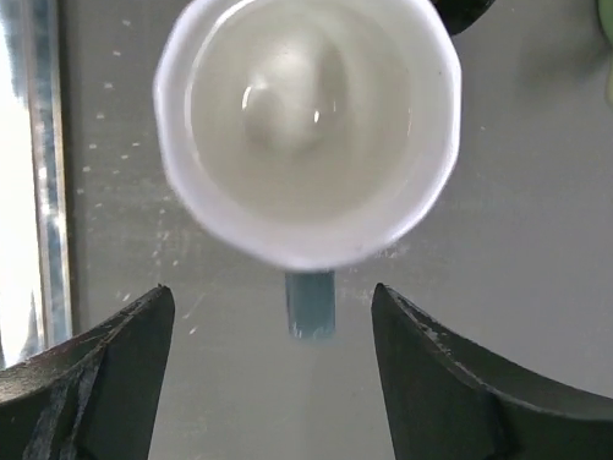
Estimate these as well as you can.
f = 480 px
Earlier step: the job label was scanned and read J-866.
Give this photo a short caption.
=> Wrist-camera view above a grey surface
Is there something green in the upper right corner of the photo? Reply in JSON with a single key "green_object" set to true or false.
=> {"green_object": true}
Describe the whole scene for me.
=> A round white vessel with a blue-grey handle or tab sits on a grey surface, with two dark gripper fingers reaching in from the bottom of the view. A shiny metallic strip runs along the left side. Parts of a black object and a green object show at the top and upper right.
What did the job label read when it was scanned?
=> J-866
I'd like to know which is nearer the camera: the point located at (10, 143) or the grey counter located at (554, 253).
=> the point located at (10, 143)
